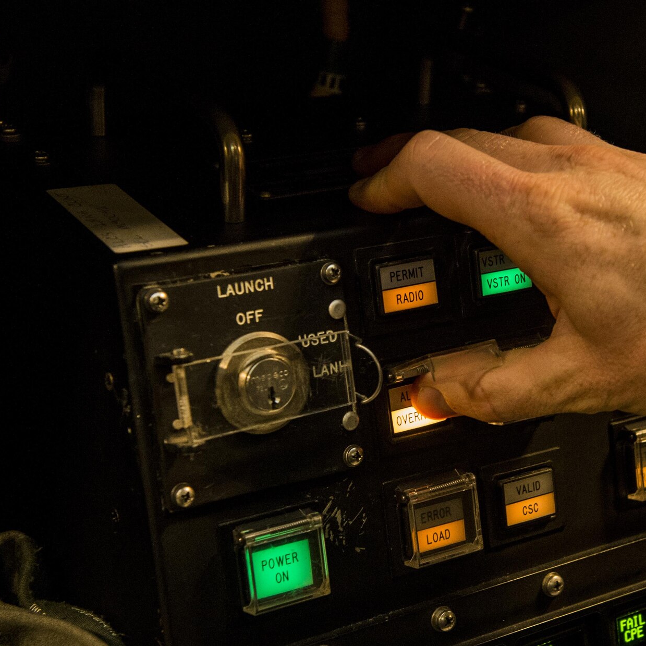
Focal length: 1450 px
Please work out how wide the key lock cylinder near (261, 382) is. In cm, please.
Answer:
3.1 cm.
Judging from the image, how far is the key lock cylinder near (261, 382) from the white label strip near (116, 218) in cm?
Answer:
7.2 cm.
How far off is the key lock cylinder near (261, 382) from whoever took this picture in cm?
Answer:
44.0 cm.
